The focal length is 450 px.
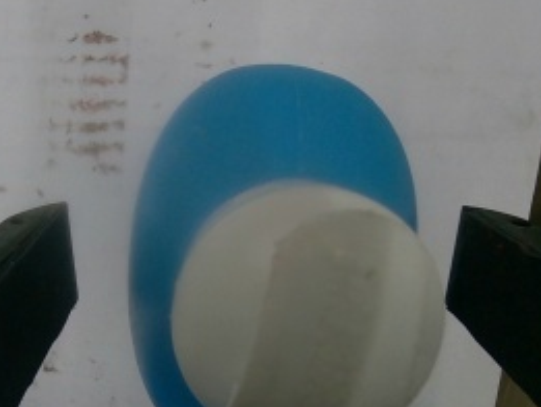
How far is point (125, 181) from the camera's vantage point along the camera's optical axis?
0.769 ft

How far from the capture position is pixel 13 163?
0.22 meters

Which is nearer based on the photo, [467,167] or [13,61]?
[13,61]

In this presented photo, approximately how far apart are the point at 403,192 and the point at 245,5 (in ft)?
0.43

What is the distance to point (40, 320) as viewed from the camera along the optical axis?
80 millimetres

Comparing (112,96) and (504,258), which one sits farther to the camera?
(112,96)

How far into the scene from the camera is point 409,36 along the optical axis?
0.817 ft

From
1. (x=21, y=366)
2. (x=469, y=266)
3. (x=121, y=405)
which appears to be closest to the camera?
(x=21, y=366)

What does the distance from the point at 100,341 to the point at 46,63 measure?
0.15m

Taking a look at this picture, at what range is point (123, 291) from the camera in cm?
24.3

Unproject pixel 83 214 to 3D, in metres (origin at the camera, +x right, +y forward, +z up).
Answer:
(-0.101, 0.233, -0.006)

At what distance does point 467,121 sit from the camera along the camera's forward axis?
0.26 metres

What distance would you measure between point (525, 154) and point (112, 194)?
0.756ft

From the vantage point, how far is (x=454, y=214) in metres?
0.27

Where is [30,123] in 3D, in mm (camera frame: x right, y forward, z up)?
(-127, 222, 42)

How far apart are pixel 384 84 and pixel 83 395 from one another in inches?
9.58

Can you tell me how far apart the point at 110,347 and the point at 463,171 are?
0.22 meters

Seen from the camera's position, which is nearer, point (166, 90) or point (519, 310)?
point (519, 310)

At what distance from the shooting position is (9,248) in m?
0.07

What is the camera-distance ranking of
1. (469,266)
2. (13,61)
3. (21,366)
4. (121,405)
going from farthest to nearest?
1. (121,405)
2. (13,61)
3. (469,266)
4. (21,366)

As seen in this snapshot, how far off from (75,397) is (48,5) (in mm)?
217

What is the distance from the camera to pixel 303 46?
24.0 cm

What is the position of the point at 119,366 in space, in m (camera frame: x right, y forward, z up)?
(-0.087, 0.250, -0.093)
